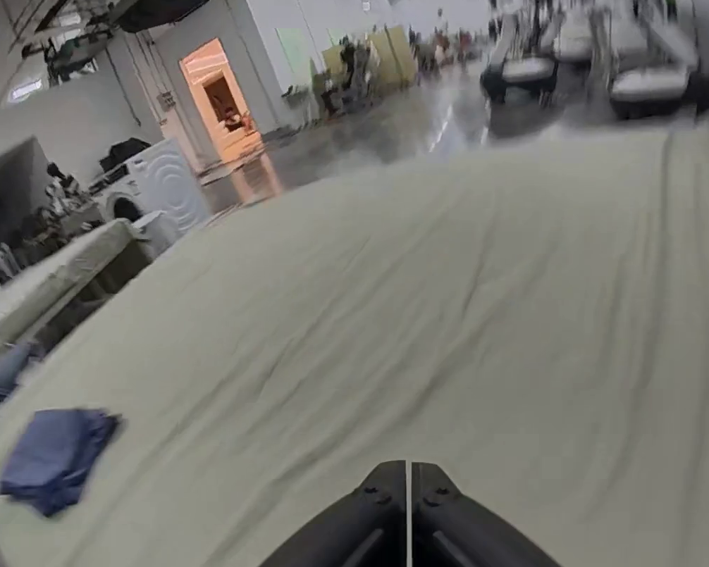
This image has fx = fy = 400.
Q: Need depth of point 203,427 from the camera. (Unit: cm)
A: It's roughly 43.3 centimetres from the lens.
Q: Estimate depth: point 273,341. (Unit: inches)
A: 21.1 inches.
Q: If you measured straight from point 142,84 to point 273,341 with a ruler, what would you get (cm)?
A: About 809.0 centimetres, straight-line.
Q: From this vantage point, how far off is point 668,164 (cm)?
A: It's roughly 54.9 centimetres from the lens.
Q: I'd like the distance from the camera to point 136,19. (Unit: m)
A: 5.191 metres or so.
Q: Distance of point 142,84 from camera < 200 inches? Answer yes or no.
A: no
